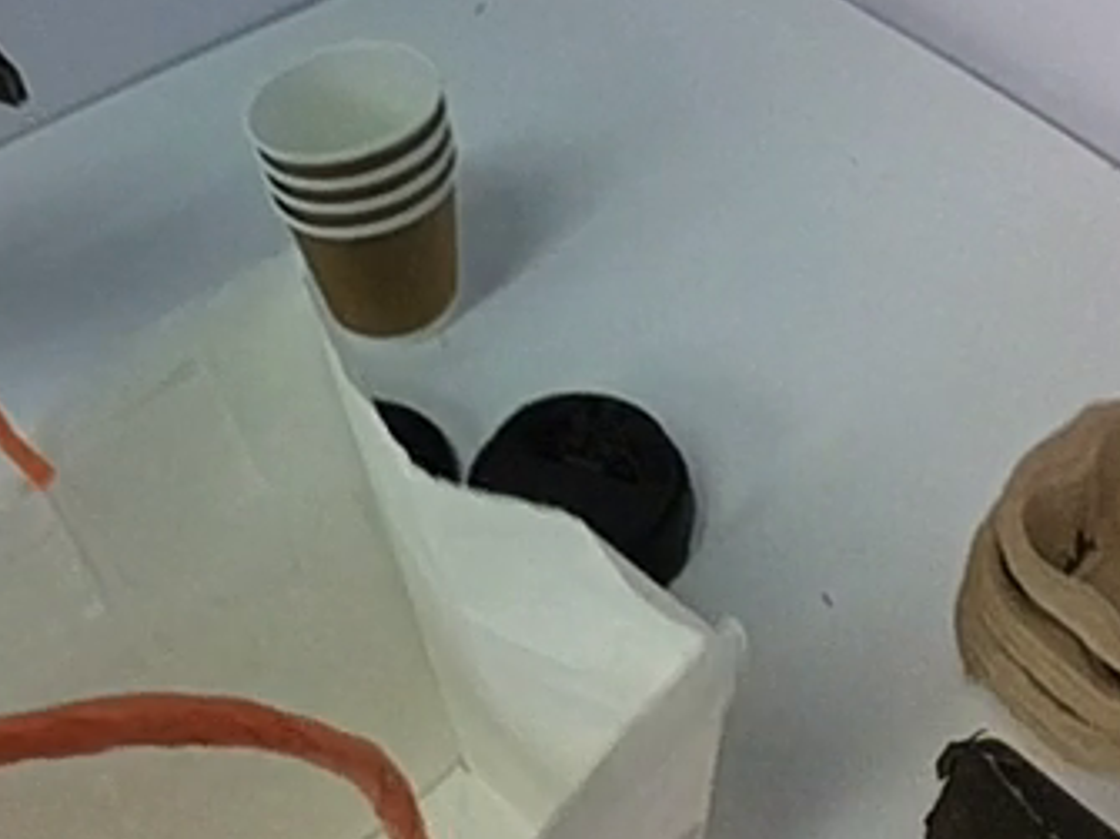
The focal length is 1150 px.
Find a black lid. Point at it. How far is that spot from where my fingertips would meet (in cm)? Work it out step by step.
Where the fingertips would meet: at (443, 838), depth ≈ 9.3 cm
Black lid: at (596, 459), depth ≈ 45.0 cm
Forward = object depth - fingertip depth = 45.0 - 9.3 = 35.7 cm
Right of the fingertips ≈ 5.9 cm
Down from the fingertips ≈ 3.0 cm
Distance = sqrt(forward^2 + right^2 + down^2) = sqrt(35.7^2 + 5.9^2 + 3.0^2) = 36.3 cm
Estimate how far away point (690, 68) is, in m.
0.699
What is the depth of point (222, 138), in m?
0.713
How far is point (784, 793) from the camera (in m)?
0.374
